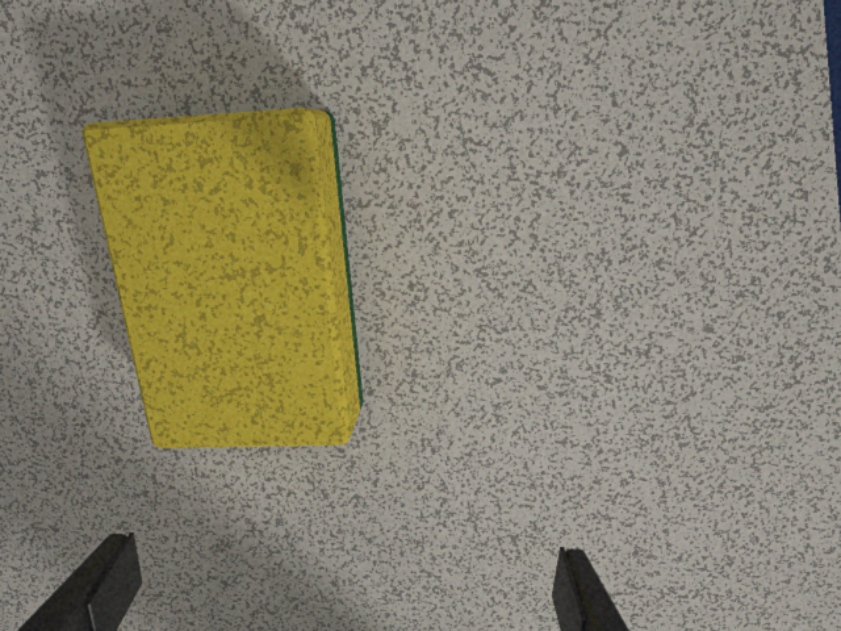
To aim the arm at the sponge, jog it 41 millimeters to the left and 38 millimeters up.
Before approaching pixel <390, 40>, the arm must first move 6 millimeters to the right and 103 millimeters up.
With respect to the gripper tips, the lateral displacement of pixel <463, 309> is 30 millimeters to the right.
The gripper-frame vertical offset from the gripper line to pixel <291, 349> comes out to 15 millimeters up.
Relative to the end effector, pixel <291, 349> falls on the left.
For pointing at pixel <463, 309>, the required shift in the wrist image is up.
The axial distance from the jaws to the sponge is 75 millimeters.
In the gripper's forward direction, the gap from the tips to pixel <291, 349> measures 72 millimeters.
